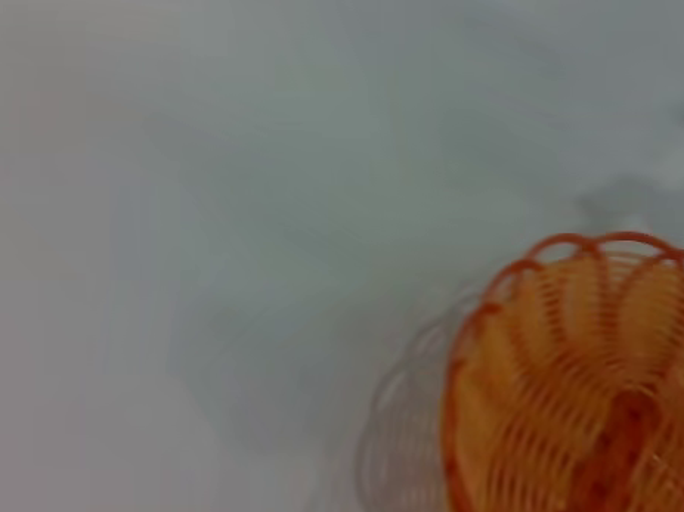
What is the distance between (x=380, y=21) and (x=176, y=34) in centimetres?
11.8

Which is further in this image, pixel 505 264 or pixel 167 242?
pixel 505 264

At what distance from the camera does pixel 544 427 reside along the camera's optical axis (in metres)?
0.312

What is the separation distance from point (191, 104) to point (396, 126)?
9.9 centimetres

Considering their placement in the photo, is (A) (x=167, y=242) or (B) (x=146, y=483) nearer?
(B) (x=146, y=483)

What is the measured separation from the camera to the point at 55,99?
0.379m

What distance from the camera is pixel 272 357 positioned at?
322mm

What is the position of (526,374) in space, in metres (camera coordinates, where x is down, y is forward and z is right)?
(0.043, 0.323, 0.067)

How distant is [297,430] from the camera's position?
1.002 feet

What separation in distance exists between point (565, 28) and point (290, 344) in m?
0.316

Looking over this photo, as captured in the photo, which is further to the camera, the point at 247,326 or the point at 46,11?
the point at 46,11

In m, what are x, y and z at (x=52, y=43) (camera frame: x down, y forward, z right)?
(-0.094, 0.401, -0.127)

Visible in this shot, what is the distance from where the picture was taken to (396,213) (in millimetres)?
393

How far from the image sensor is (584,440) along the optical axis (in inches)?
12.29

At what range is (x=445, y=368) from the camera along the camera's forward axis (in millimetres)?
341

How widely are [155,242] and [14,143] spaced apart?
70mm

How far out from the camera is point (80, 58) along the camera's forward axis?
401 mm

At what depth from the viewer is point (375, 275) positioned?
364 millimetres

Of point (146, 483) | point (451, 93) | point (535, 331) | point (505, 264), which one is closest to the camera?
point (146, 483)

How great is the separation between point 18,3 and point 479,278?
0.788 ft

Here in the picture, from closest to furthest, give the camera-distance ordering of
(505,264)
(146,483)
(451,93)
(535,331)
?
(146,483), (535,331), (505,264), (451,93)

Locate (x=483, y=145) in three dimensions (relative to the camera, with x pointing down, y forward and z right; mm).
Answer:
(-55, 444, 70)

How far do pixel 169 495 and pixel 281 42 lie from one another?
0.829 ft
